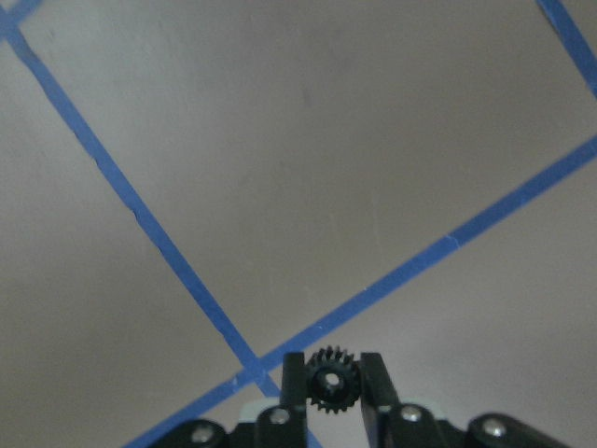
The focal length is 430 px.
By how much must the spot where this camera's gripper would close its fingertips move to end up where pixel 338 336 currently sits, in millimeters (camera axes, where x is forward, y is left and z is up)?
(92, -10, -8)

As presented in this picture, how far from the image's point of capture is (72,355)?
0.886 ft

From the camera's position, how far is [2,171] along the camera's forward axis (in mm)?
255

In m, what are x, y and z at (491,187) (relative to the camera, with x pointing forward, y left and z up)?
(0.232, -0.102, 0.020)

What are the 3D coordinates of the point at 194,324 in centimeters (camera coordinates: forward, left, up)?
(25.9, 6.3, -6.0)

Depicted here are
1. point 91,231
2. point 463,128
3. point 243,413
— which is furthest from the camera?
point 91,231

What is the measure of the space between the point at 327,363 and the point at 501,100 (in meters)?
0.166

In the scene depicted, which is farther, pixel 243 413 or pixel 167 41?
pixel 167 41

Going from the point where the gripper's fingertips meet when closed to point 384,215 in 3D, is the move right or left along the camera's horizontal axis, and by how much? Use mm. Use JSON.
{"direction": "right", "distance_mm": 35}

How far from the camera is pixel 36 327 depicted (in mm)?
269

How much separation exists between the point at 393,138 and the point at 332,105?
0.037 m

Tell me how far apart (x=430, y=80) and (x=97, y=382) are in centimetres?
26.5

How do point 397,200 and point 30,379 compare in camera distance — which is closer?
point 397,200

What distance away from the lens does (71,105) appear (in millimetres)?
246

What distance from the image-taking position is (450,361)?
24.9 centimetres

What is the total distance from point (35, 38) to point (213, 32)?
4.01 inches

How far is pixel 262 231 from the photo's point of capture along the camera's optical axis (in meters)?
0.247

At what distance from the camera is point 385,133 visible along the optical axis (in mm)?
233

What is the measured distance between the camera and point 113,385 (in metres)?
0.271

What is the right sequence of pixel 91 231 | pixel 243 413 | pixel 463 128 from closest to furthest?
pixel 243 413
pixel 463 128
pixel 91 231

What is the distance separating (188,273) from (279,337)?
65mm

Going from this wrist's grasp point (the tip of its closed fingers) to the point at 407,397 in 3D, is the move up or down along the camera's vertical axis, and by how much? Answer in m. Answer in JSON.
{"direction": "down", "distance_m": 0.044}

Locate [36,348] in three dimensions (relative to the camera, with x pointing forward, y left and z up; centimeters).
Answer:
(27.2, 16.6, -7.8)

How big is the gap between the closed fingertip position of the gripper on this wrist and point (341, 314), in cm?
9.1

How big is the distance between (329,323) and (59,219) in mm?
171

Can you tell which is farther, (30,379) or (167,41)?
(30,379)

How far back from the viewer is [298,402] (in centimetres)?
12.3
